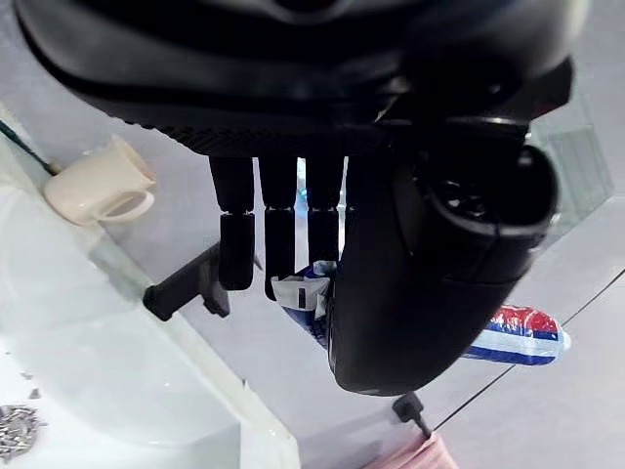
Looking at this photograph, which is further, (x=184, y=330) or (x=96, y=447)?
(x=184, y=330)

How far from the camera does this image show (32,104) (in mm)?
400

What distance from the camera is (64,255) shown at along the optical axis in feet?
1.165

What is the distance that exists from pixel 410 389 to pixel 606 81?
881mm

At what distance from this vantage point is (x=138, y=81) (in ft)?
0.156

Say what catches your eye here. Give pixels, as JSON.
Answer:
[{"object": "faucet", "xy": [187, 283]}, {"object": "cup", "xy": [99, 187]}]

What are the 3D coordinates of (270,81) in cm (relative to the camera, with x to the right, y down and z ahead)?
(-0.9, -2.6, 4.7)

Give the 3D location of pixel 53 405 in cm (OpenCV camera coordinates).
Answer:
(-31.5, 18.4, 33.5)

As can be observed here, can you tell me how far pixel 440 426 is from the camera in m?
0.588

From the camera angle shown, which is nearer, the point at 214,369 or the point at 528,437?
the point at 214,369

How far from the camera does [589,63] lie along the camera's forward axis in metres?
0.607

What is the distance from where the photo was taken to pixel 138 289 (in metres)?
0.426

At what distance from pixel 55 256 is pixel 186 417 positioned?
263mm

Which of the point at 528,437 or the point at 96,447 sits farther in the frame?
the point at 528,437

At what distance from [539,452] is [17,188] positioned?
113.7 cm

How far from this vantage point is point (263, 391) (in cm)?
53.4

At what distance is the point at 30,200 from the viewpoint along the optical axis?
352 millimetres

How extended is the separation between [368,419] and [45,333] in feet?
1.792
